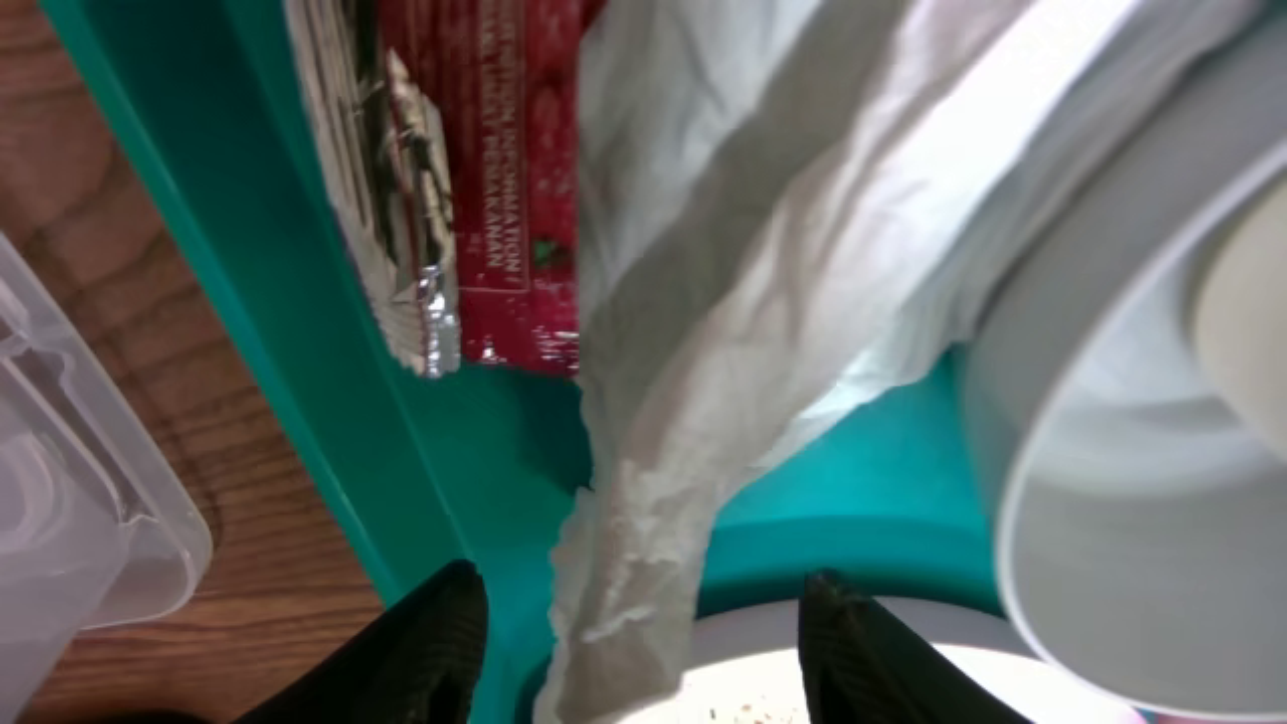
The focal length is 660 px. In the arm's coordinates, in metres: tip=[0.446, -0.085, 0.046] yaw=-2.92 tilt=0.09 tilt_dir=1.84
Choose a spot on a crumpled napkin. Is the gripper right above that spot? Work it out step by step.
Crumpled napkin: pixel (644, 544)
Going straight down, the gripper lands at: (640, 595)
Error right in the picture ≈ 0.001 m
Error up in the picture ≈ 0.012 m
Picture right, in the arm's axes = (cos(yaw), sin(yaw)) = (cos(-2.92), sin(-2.92)) = (-0.976, -0.220)
Picture up, in the arm's axes = (-sin(yaw), cos(yaw)) = (0.220, -0.976)
Move = error right × picture right + error up × picture up = 0.001 × (-0.976, -0.220) + 0.012 × (0.220, -0.976) = (0.002, -0.012) m
Goal = tip + move = (0.446, -0.085) + (0.002, -0.012) = (0.448, -0.097) m
Distance to move = √(0.002² + (-0.012)²) = 0.012 m
Lined up (within 0.02 m)? 0.012 < 0.02, so yes
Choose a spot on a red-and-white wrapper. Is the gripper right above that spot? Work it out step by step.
Red-and-white wrapper: pixel (511, 202)
Going straight down, the gripper lands at: (640, 595)
Error right in the picture ≈ -0.017 m
Error up in the picture ≈ 0.053 m
Picture right, in the arm's axes = (cos(yaw), sin(yaw)) = (cos(-2.92), sin(-2.92)) = (-0.976, -0.220)
Picture up, in the arm's axes = (-sin(yaw), cos(yaw)) = (0.220, -0.976)
Move = error right × picture right + error up × picture up = -0.017 × (-0.976, -0.220) + 0.053 × (0.220, -0.976) = (0.028, -0.048) m
Goal = tip + move = (0.446, -0.085) + (0.028, -0.048) = (0.474, -0.133) m
Distance to move = √(0.028² + (-0.048)²) = 0.056 m
Lined up (within 0.02 m)? 0.056 ≥ 0.02, so no
